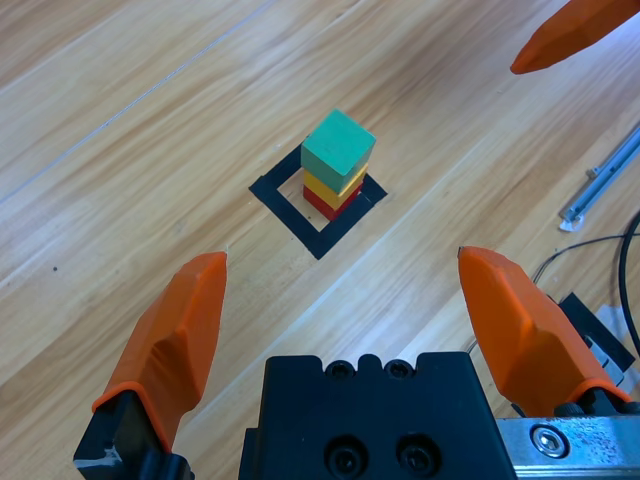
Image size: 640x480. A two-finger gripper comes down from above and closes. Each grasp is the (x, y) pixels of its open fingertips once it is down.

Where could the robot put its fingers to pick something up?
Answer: [[305, 135], [367, 183]]

